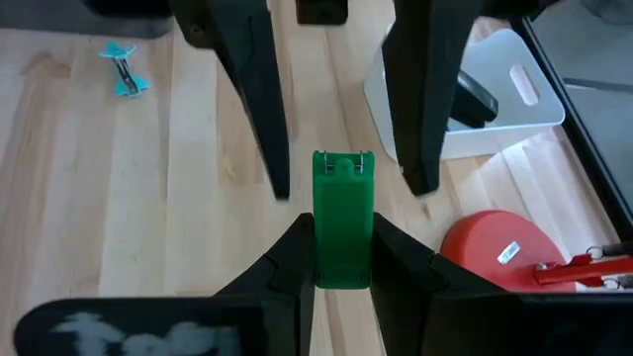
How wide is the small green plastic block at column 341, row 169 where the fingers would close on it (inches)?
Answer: 0.6
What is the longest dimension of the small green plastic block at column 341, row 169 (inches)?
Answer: 1.6
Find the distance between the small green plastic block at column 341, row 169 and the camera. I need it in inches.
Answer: 3.5
